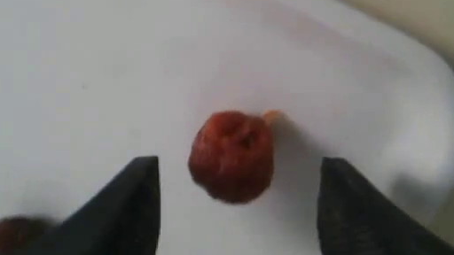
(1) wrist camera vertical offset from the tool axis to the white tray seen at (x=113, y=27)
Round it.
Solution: up: 4 cm
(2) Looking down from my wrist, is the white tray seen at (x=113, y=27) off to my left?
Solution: yep
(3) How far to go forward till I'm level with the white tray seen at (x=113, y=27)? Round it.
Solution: roughly 4 cm
